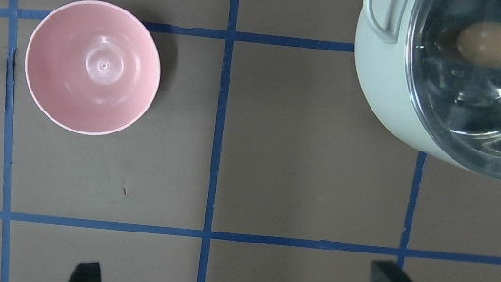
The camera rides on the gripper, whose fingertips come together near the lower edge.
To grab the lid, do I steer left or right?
Right.
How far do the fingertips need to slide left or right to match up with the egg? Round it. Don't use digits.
Right by twenty-six centimetres.
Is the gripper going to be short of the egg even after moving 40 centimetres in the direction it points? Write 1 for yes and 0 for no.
0
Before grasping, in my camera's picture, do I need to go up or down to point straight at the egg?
Up.
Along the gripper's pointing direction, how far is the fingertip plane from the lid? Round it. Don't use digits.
Twenty-nine centimetres.
